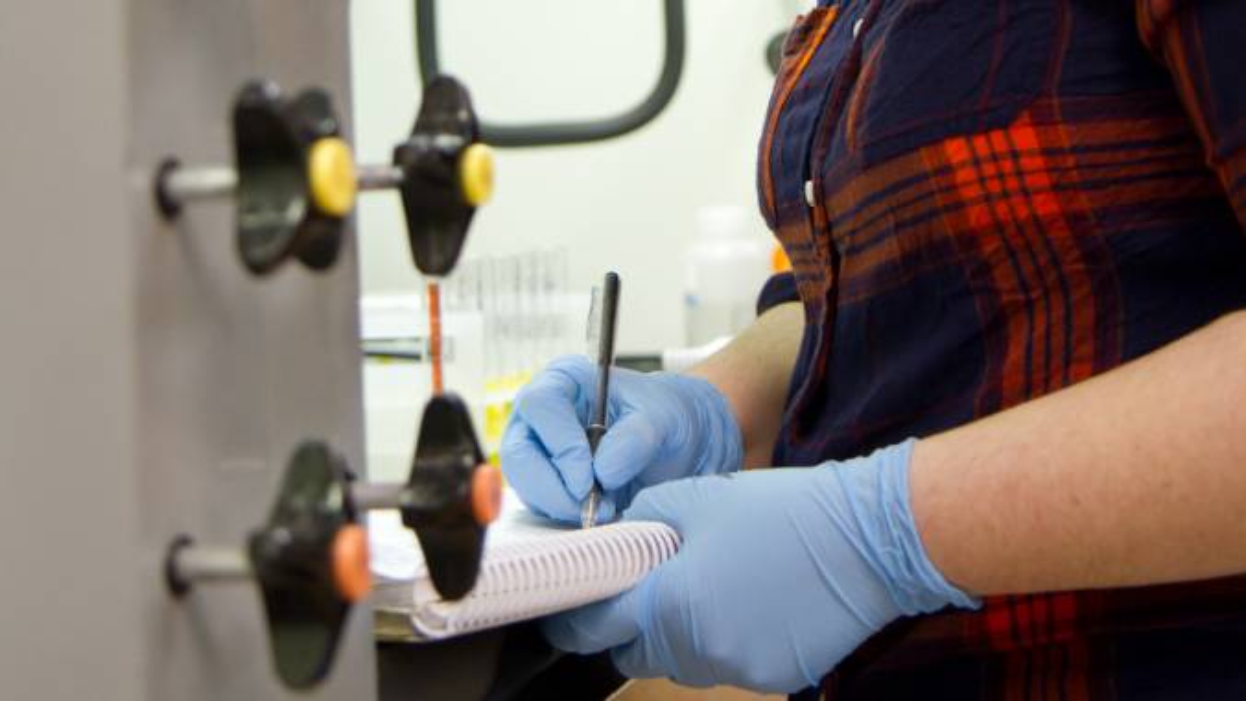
Between the spiral notebook and the metal shaft at (209, 565), the one more in the foreground is the metal shaft.
